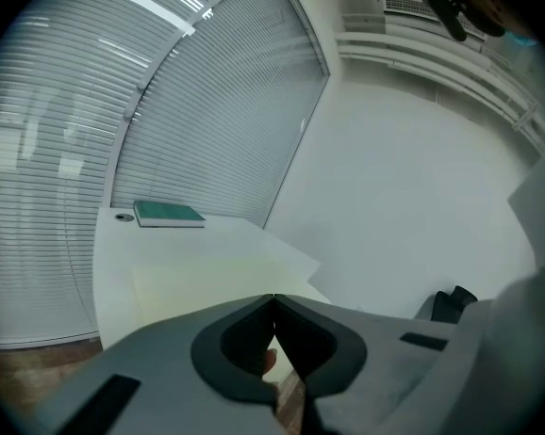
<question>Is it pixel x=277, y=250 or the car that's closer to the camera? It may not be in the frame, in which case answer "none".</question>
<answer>none</answer>
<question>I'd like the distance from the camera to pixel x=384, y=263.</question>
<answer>Around 91.7 cm.</answer>
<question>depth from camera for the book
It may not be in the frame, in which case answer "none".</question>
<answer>Around 46.8 cm.</answer>
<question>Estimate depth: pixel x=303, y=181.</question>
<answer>Around 118.3 cm.</answer>
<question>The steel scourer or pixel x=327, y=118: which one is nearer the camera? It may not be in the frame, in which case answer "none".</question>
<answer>none</answer>
